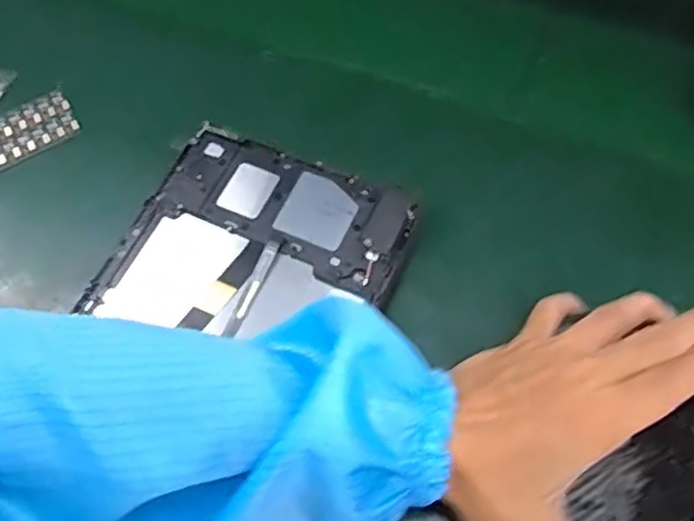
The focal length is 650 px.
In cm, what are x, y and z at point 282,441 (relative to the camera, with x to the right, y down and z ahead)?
(-2.4, 7.0, 26.1)

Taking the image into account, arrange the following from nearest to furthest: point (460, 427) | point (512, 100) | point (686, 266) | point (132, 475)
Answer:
point (132, 475)
point (460, 427)
point (686, 266)
point (512, 100)

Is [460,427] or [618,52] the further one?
[618,52]

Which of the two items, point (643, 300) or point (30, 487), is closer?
point (30, 487)

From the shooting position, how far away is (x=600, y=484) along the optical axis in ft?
0.995

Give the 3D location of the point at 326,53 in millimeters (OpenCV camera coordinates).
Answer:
(-14, -147, 457)

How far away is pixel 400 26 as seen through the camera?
467mm

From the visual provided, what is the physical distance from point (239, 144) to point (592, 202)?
0.719ft

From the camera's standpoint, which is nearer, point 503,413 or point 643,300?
point 503,413

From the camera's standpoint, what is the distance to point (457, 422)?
0.962 feet

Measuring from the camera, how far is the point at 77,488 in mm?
268

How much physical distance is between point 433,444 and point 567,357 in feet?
0.242

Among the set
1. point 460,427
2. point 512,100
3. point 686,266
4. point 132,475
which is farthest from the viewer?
point 512,100

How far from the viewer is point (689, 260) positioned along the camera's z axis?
369 mm

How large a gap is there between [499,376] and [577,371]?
0.036 m

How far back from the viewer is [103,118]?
449mm

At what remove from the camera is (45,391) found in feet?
0.830

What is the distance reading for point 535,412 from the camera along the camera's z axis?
28.3 cm

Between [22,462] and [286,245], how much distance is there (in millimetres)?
164

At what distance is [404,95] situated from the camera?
0.441 meters

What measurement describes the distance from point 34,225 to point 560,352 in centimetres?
33.5

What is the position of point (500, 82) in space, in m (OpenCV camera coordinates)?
(0.107, -0.123, 0.440)

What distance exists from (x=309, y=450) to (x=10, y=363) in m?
0.117
